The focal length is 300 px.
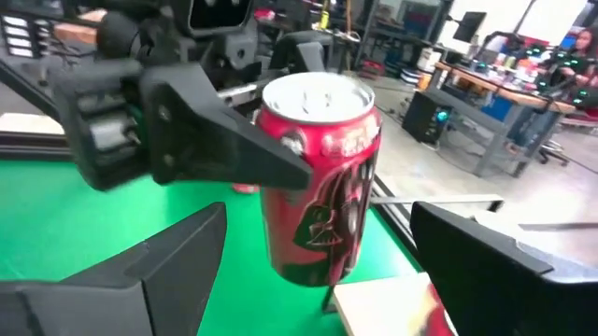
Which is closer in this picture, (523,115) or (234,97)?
(234,97)

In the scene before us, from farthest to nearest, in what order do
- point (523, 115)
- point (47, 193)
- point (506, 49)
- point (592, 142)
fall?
point (592, 142)
point (506, 49)
point (523, 115)
point (47, 193)

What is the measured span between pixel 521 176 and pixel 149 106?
3866 millimetres

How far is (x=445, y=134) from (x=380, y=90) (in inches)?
67.51

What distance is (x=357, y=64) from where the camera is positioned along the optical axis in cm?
510.8

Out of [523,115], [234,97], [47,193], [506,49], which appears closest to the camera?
[234,97]

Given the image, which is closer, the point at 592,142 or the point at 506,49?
the point at 506,49

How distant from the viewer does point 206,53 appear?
6.97 inches

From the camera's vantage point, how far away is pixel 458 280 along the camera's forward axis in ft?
0.268

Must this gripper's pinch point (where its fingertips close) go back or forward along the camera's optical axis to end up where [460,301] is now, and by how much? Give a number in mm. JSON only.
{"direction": "back", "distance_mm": 28}

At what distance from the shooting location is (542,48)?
315.0 centimetres

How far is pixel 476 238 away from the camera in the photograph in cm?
7.5

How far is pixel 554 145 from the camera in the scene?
155.47 inches

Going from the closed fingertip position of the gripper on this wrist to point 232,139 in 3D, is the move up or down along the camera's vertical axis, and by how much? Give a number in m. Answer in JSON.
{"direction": "up", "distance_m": 0.030}

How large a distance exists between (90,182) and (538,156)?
4.681 meters

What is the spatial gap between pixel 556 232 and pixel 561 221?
23.6 centimetres

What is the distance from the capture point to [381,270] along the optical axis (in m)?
0.478

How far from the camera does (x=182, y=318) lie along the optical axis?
0.074 meters

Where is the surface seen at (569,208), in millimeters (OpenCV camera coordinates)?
(2476, 389, 2738)

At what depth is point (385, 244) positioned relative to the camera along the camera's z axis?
21.00 inches

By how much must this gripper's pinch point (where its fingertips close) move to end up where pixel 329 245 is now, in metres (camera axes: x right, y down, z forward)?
(0.007, 0.026, 0.061)

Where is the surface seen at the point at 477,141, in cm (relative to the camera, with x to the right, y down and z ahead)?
(190.4, -25.9, 318.7)

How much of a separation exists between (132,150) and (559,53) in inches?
165.31

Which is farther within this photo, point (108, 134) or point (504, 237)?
point (108, 134)

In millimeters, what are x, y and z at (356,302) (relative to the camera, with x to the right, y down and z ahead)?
(70, 162, 359)

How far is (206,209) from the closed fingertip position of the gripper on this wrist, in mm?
42

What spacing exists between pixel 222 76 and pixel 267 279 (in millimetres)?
313
